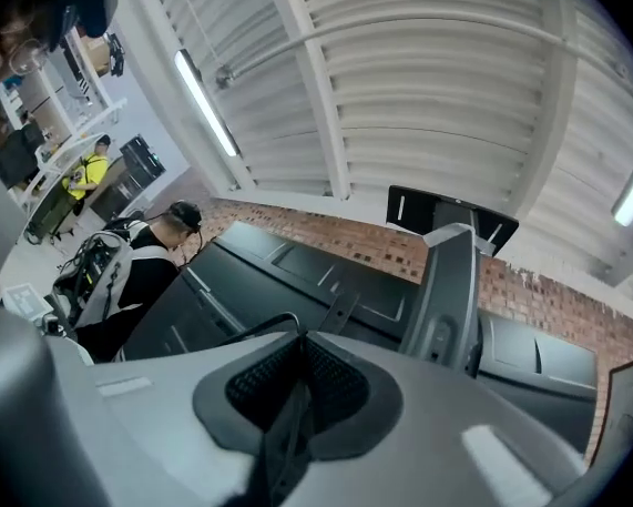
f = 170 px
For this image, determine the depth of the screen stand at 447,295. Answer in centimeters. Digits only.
14.8

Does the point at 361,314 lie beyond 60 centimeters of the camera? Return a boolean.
false

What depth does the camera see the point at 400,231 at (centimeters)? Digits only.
116.2

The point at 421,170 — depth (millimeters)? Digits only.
1050

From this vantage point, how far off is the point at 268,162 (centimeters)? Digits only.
178.3

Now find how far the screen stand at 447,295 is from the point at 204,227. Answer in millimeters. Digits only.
2356

